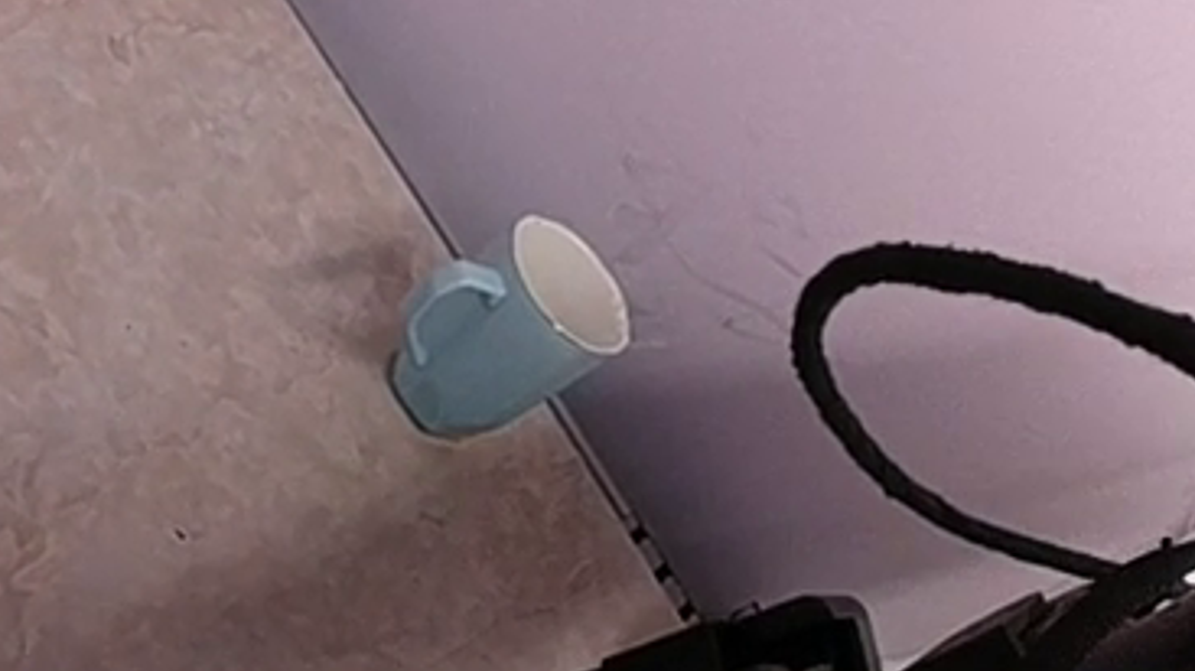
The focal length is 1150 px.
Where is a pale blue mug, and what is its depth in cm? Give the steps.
Pixel: (506, 327)
Opposite edges: (395, 393), (604, 266)
Span in pixels = sqrt((604 - 395)^2 + (393 - 266)^2) = 245 px
Physical span ≈ 12.8 cm
Depth = focal length * physical span / span in pixels = 1150 * 12.8 / 245 = 60.1 cm
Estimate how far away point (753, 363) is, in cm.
72.4
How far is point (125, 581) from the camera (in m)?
0.44
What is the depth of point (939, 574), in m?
0.68
